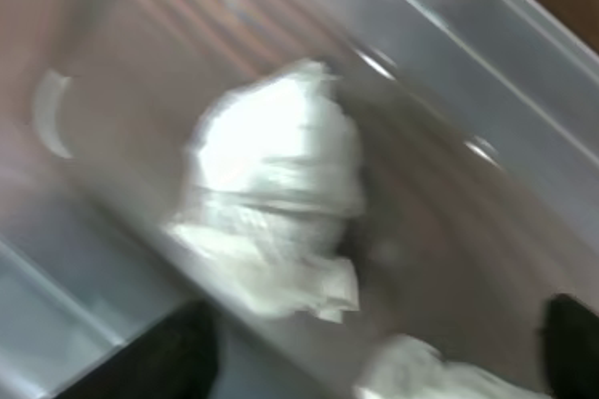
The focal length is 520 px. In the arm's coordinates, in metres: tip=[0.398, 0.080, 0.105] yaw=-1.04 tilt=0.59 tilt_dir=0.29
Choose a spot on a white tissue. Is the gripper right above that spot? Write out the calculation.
White tissue: pixel (273, 199)
Spot straight below the gripper: (334, 264)
Gap right in the image ≈ -0.020 m
Gap up in the image ≈ 0.022 m
Image right, in the arm's axes = (cos(yaw), sin(yaw)) = (cos(-1.04), sin(-1.04)) = (0.506, -0.862)
Image up, in the arm's axes = (-sin(yaw), cos(yaw)) = (0.862, 0.506)
Move = gap right * image right + gap up * image up = -0.020 * (0.506, -0.862) + 0.022 * (0.862, 0.506) = (0.009, 0.028) m
New position = tip + move = (0.398, 0.080) + (0.009, 0.028) = (0.407, 0.108) m
Distance to move = sqrt(0.009^2 + 0.028^2) = 0.029 m
Lined up (within 0.02 m)? 0.029 >= 0.02, so no
